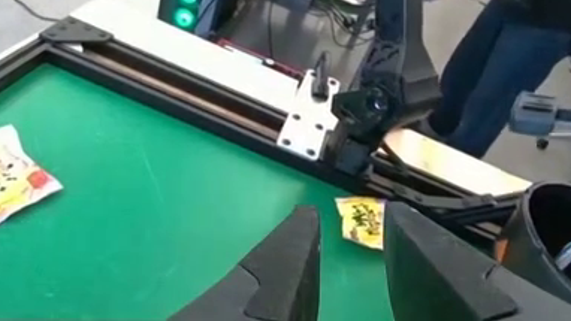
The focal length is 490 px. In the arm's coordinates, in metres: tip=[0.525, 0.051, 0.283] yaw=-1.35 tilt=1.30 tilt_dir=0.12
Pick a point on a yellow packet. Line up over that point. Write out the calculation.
Yellow packet: pixel (360, 208)
Spot straight below the gripper: below the image
Gap right in the image ≈ 0.130 m
Gap up in the image ≈ 0.303 m
Image right, in the arm's axes = (cos(yaw), sin(yaw)) = (cos(-1.35), sin(-1.35)) = (0.219, -0.976)
Image up, in the arm's axes = (-sin(yaw), cos(yaw)) = (0.976, 0.219)
Move = gap right · image right + gap up · image up = 0.130 · (0.219, -0.976) + 0.303 · (0.976, 0.219) = (0.324, -0.061) m
New position = tip + move = (0.525, 0.051) + (0.324, -0.061) = (0.849, -0.010) m
Length of the move = √(0.324² + (-0.061)²) = 0.330 m
Lined up before the move (within 0.02 m)? 0.330 ≥ 0.02, so no
